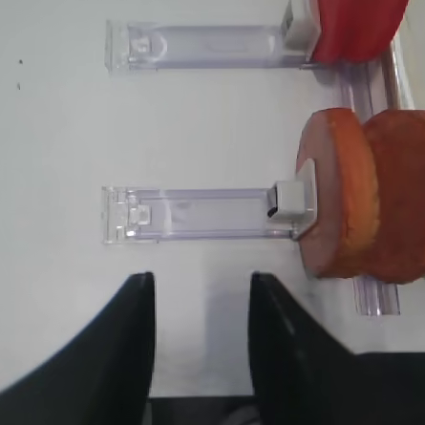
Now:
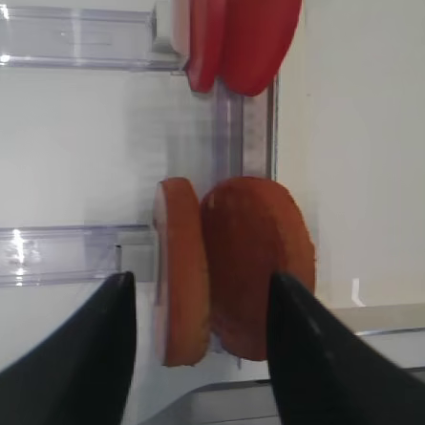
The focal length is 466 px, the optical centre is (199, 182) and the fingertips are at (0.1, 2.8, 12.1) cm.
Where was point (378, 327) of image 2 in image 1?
out of view
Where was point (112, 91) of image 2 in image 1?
[250, 83]
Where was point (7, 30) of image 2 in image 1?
[170, 42]
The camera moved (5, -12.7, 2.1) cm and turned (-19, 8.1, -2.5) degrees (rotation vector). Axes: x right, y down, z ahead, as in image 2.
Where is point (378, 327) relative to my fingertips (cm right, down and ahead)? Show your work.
Match in image 1: out of view, so can't triangulate
Depth ≈ 31.2 cm
Right of the camera ≈ 11.8 cm
Down from the camera ≈ 9.6 cm
From the fingertips = (right, down, depth) - fingertips = (11.8, 9.6, 31.2) - (0.1, 2.8, 12.1) = (11.7, 6.8, 19.1) cm
Between the fingers? no
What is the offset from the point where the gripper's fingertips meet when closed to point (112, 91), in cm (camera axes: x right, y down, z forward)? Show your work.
Match in image 1: (250, 83)
Lens distortion: small
Without the rotation = (250, 83) rotated by (19, -8.1, 2.5) degrees = (194, -95)
Disparity in y = -95 - 91 = -186 px
Pixels from centre = -95 - 182 = -277 px
Depth = (focal length * move down - pixels from centre * move ahead) / disparity = (466 * (-12.7) - (-277) * 2.1) / (-186) = (-5918.2 - (-581.7)) / (-186) = -5336.5 / (-186) = 28.7 cm
Right of the camera = (x - centre x) * depth / focal length = (112 - 199) * 28.7 / 466 = -5.4 cm
Down from the camera = (y - centre y) * depth / focal length = (91 - 182) * 28.7 / 466 = -5.6 cm
From the fingertips = (right, down, depth) - fingertips = (-5.4, -5.6, 28.7) - (0.1, 2.8, 12.1) = (-5.5, -8.4, 16.6) cm
Between the fingers? no
